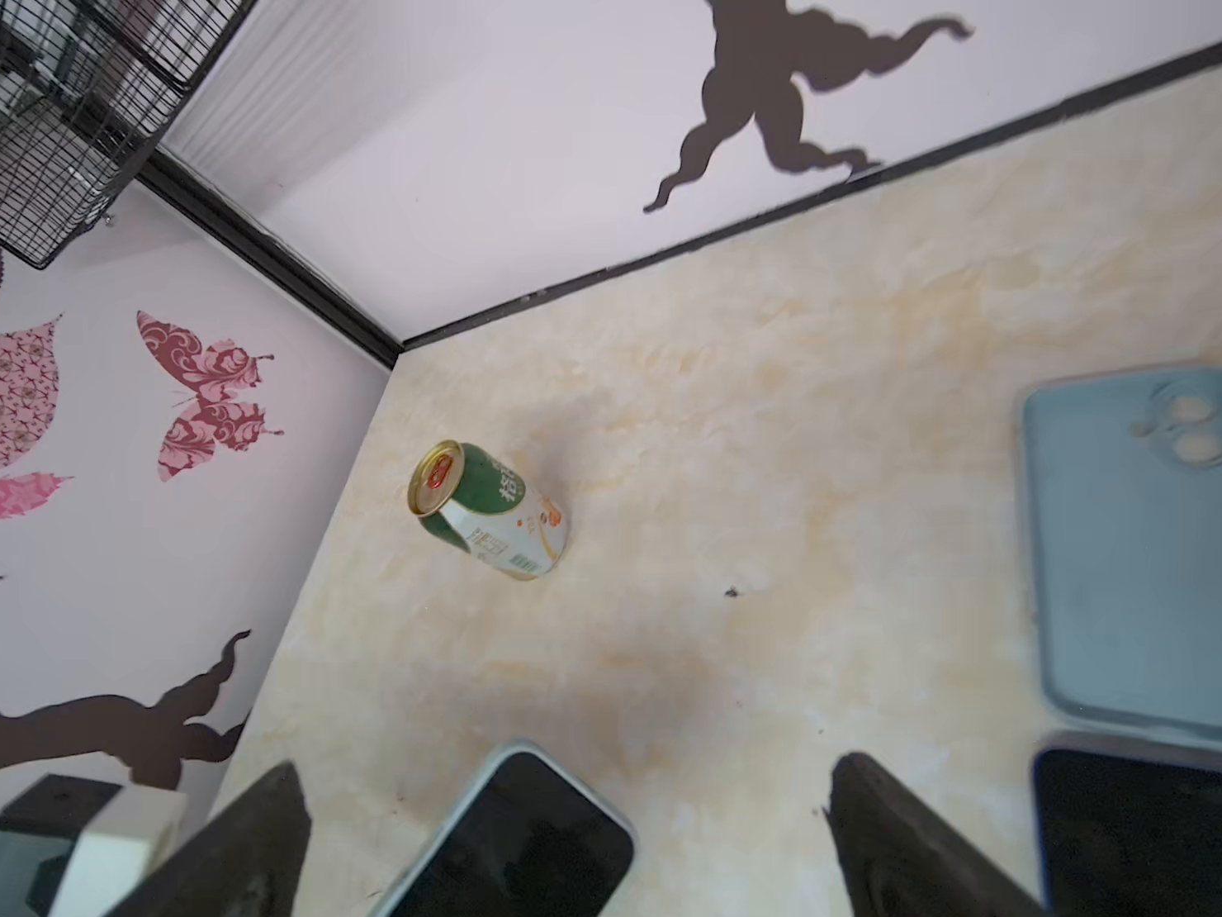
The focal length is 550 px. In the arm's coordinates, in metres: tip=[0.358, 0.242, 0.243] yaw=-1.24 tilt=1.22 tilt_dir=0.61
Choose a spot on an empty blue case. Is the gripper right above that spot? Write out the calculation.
Empty blue case: at (1160, 557)
Where the gripper would land: (889, 884)
Gap right in the picture ≈ 0.138 m
Gap up in the picture ≈ 0.101 m
Picture right, in the arm's axes = (cos(yaw), sin(yaw)) = (cos(-1.24), sin(-1.24)) = (0.325, -0.946)
Picture up, in the arm's axes = (-sin(yaw), cos(yaw)) = (0.946, 0.325)
Move = gap right · picture right + gap up · picture up = 0.138 · (0.325, -0.946) + 0.101 · (0.946, 0.325) = (0.140, -0.098) m
New position = tip + move = (0.358, 0.242) + (0.140, -0.098) = (0.498, 0.144) m
Length of the move = √(0.140² + (-0.098)²) = 0.171 m
Lined up (within 0.02 m)? 0.171 ≥ 0.02, so no
